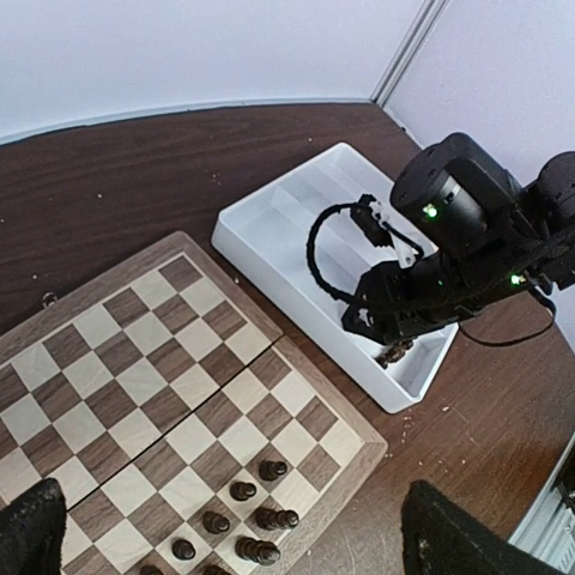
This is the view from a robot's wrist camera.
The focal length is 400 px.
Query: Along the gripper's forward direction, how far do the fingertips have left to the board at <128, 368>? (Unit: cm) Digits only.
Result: 19.5
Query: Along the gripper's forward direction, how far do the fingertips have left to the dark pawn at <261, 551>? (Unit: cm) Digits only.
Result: 7.2
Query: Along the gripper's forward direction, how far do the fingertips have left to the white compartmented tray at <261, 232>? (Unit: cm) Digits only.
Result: 37.6
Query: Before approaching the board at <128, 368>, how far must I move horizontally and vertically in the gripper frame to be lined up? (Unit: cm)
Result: left: 8.4, down: 9.0
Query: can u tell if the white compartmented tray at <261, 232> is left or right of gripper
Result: right
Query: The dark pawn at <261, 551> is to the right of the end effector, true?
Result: Yes.
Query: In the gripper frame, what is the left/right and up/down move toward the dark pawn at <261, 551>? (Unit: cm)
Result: right: 1.7, down: 14.9
